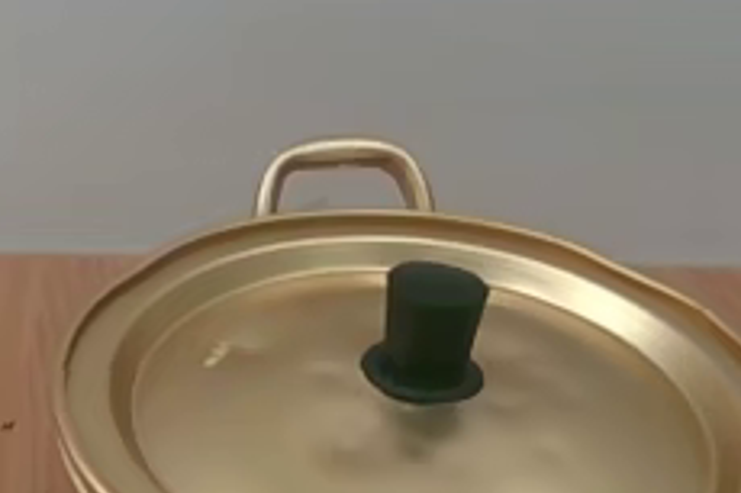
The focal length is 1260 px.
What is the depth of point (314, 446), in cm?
26.6
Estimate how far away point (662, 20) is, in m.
0.455
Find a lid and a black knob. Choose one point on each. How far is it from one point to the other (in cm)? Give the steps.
Lid: at (388, 423), depth ≈ 26.9 cm
Black knob: at (423, 365), depth ≈ 27.5 cm
Gap in the image plane ≈ 1.5 cm
Depth gap = 27.5 − 26.9 = 0.6 cm
Distance = √(gap in the image plane² + depth gap²) = √(1.5² + 0.6²) = 1.6 cm
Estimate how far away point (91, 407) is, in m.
0.274
